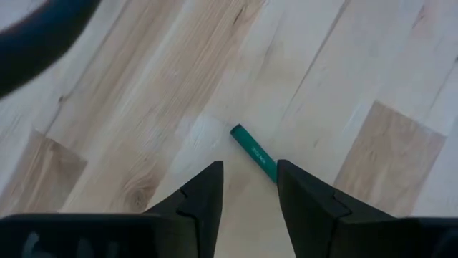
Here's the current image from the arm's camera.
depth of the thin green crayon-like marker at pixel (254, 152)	5.4 inches
